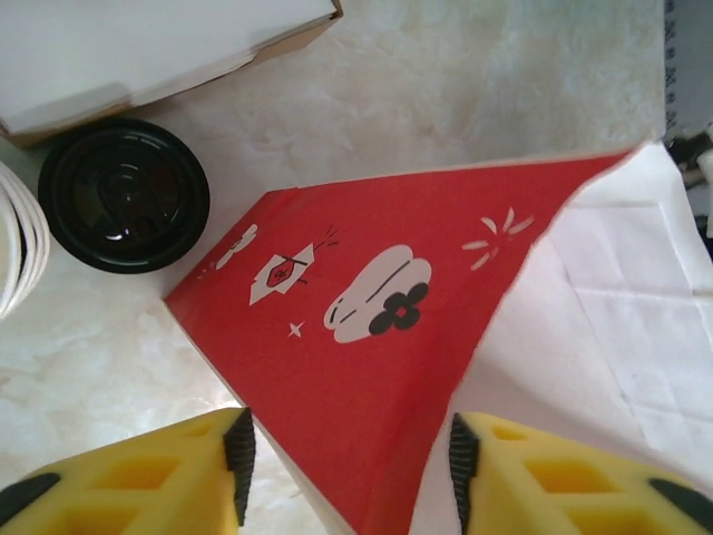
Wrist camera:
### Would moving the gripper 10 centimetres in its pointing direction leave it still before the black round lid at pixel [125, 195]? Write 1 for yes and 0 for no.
1

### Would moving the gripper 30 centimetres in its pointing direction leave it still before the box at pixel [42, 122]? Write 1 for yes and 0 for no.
0

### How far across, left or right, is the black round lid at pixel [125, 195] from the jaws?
13.7 centimetres to the left

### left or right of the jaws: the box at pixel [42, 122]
Left

